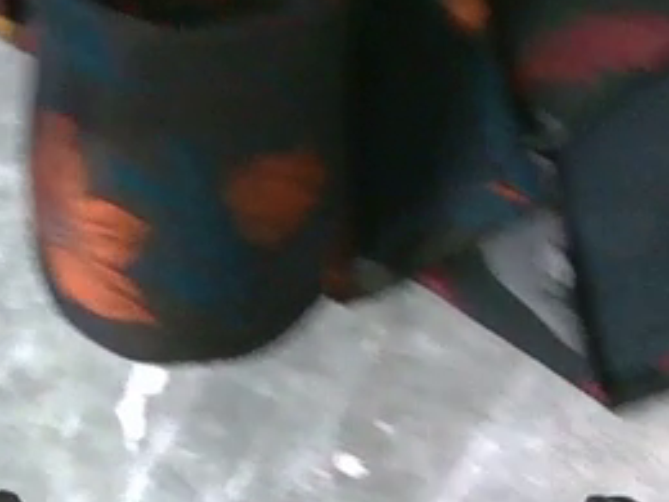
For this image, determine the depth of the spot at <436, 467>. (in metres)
0.243 m
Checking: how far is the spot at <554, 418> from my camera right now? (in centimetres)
22.1 cm
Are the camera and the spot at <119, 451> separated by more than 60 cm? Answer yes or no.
no
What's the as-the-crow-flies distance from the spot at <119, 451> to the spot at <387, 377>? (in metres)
0.113 m
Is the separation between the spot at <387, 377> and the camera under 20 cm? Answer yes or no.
no
